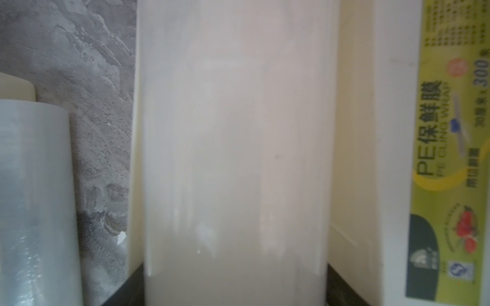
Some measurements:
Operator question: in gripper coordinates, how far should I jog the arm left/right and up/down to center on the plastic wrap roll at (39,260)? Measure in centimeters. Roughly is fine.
left 14 / down 3
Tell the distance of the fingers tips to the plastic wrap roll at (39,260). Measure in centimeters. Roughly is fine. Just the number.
14
